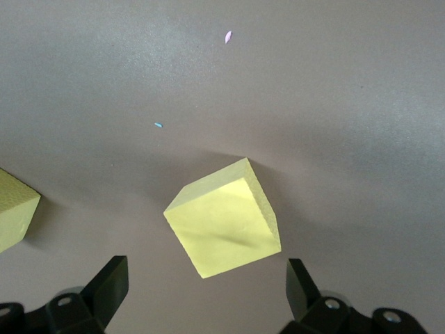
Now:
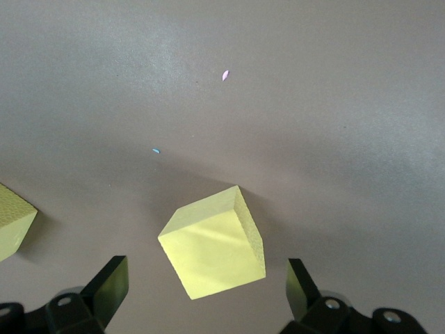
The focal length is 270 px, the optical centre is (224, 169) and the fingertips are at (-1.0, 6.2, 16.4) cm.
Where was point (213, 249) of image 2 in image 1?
[223, 223]
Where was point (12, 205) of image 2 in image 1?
[14, 190]
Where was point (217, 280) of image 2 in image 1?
[230, 256]
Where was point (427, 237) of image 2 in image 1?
out of view
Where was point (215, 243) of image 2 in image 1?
[225, 217]
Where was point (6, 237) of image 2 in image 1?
[10, 223]
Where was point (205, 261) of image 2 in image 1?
[215, 236]
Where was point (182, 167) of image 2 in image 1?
[187, 141]
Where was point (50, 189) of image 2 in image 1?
[52, 172]
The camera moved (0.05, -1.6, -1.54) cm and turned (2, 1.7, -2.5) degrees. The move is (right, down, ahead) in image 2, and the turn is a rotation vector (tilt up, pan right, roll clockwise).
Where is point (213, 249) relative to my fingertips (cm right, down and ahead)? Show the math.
Same point in image 1: (223, 223)
Lens distortion: small
Without the rotation = (223, 223) rotated by (-2, -1.7, 2.5) degrees = (212, 233)
Disparity in y = 233 - 249 = -16 px
Pixels from centre = 233 - 169 = 64 px
Depth = (focal length × move down - pixels from centre × move ahead) / disparity = (270 × (-1.6) - 64 × (-1.54)) / (-16) = (-432 - (-98.56)) / (-16) = -333.44 / (-16) = 20.8 cm
Right of the camera = (x - centre x) × depth / focal length = (213 - 224) × 20.8 / 270 = -0.8 cm
Down from the camera = (y - centre y) × depth / focal length = (249 - 169) × 20.8 / 270 = 6.2 cm
From the fingertips = (right, down, depth) - fingertips = (-0.8, 6.2, 20.8) - (-1.0, 6.2, 16.4) = (0.2, 0.0, 4.4) cm
Would closing now pinch that exact spot? no
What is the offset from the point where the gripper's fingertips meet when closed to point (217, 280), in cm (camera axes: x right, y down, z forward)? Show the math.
Same point in image 1: (230, 256)
Lens distortion: small
Without the rotation = (230, 256) rotated by (-2, -1.7, 2.5) degrees = (218, 267)
Disparity in y = 267 - 280 = -13 px
Pixels from centre = 267 - 169 = 98 px
Depth = (focal length × move down - pixels from centre × move ahead) / disparity = (270 × (-1.6) - 98 × (-1.54)) / (-13) = (-432 - (-150.92)) / (-13) = -281.08 / (-13) = 21.6 cm
Right of the camera = (x - centre x) × depth / focal length = (217 - 224) × 21.6 / 270 = -0.6 cm
Down from the camera = (y - centre y) × depth / focal length = (280 - 169) × 21.6 / 270 = 8.9 cm
From the fingertips = (right, down, depth) - fingertips = (-0.6, 8.9, 21.6) - (-1.0, 6.2, 16.4) = (0.4, 2.7, 5.2) cm
Would closing now pinch that exact spot? no
